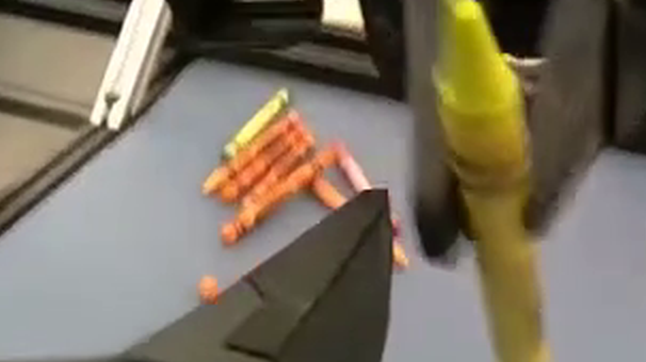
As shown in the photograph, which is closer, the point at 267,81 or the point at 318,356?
the point at 318,356

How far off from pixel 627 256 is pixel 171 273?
0.808 ft

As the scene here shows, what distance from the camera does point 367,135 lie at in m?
0.47

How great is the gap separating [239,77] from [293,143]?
0.10m

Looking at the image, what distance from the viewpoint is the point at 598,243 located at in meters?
0.39

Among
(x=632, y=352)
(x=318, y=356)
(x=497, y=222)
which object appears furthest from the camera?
(x=632, y=352)

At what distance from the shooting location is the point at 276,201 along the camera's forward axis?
1.313ft

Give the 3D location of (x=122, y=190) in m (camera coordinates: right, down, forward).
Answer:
(-0.108, 0.004, 0.413)

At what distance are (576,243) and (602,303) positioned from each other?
45 millimetres

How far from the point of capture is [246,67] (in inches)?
20.89

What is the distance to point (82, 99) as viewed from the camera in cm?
48.4

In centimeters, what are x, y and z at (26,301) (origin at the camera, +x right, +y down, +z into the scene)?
(-13.1, 5.3, 35.0)

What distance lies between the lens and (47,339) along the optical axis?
333mm

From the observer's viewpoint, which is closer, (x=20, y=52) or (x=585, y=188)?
(x=585, y=188)

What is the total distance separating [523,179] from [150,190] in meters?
0.34

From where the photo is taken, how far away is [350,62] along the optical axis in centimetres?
51.8

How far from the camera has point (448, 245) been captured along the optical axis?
0.10m
